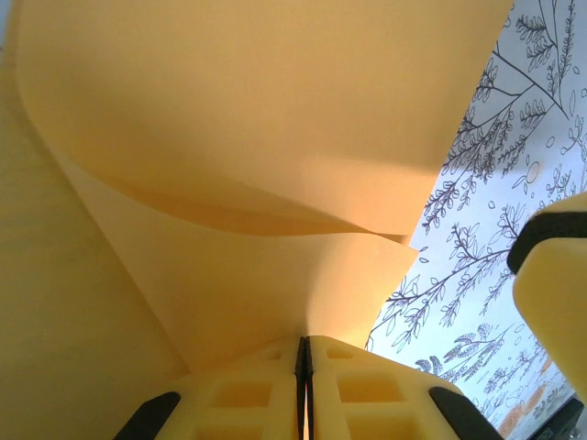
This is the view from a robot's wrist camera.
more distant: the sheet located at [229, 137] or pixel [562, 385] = pixel [562, 385]
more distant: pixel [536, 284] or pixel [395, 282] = pixel [395, 282]
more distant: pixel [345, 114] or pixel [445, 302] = pixel [445, 302]
